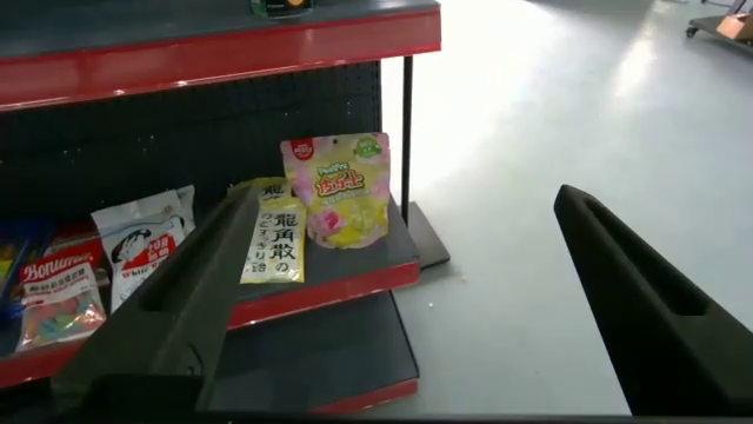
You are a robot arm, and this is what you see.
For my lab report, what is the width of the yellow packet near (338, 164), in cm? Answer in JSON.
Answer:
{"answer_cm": 15.4}
